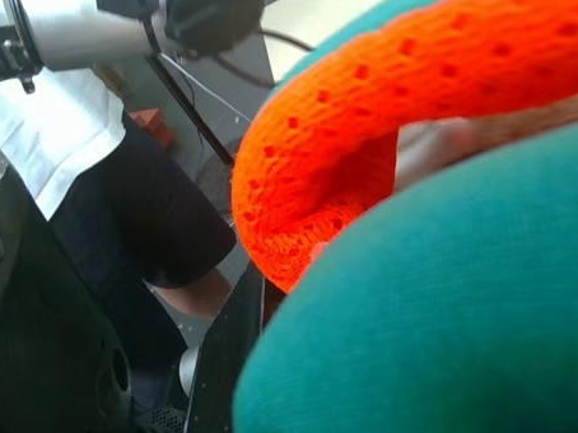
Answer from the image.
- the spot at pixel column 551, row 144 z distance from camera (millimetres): 50
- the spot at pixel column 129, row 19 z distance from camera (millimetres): 304
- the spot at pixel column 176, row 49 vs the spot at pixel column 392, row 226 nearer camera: spot at pixel column 392, row 226
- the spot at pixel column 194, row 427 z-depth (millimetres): 64
